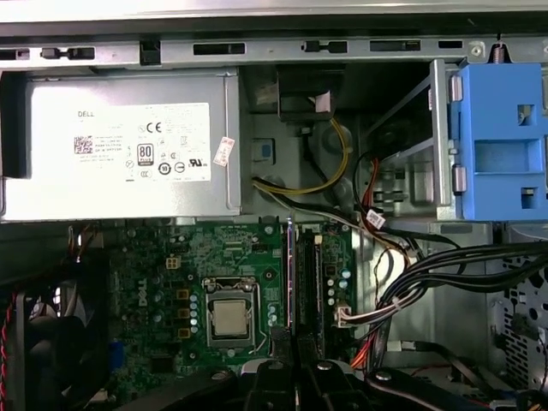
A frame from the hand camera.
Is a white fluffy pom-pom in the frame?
No
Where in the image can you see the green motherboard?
(145, 290)
